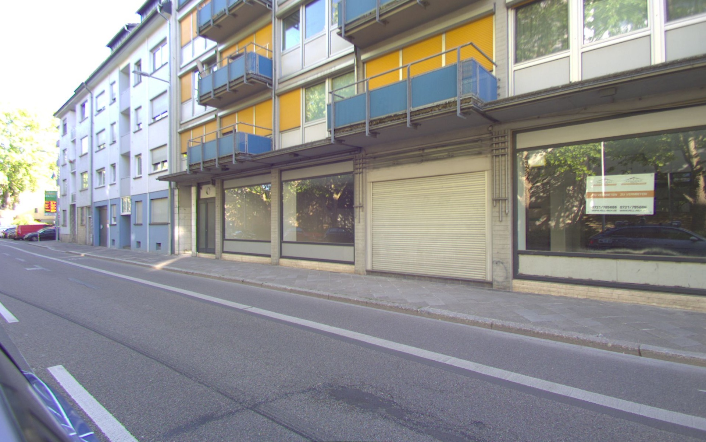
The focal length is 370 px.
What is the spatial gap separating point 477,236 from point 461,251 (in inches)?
20.6

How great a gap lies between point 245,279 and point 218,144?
5281mm

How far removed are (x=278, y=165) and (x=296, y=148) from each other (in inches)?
92.9

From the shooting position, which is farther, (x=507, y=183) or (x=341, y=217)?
(x=341, y=217)

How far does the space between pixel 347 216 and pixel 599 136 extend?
52.0 ft

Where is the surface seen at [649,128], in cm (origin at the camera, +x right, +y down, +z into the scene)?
(524, -154, 637)

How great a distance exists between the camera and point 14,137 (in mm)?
74427

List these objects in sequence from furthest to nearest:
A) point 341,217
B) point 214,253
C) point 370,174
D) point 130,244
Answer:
point 130,244 > point 341,217 > point 214,253 > point 370,174

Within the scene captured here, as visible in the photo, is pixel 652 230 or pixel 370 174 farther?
pixel 652 230

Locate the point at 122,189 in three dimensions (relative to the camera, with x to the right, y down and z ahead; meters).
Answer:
(-14.87, -1.94, 24.27)

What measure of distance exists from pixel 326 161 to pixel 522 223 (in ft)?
19.6

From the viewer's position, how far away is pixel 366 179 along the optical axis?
1046 cm

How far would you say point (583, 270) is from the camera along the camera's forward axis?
6998 mm

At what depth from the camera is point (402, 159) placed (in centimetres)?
966

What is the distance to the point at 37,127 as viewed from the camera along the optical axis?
75.3 meters

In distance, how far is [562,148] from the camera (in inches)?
297

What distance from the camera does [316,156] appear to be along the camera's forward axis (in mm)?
11748

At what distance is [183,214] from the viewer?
18605mm

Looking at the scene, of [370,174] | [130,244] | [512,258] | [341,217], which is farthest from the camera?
[130,244]

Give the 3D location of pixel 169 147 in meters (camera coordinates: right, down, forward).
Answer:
(-8.98, -3.52, 18.53)

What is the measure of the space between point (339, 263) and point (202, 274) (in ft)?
15.1

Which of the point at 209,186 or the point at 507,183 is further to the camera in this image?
the point at 209,186

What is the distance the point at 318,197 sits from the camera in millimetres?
20048
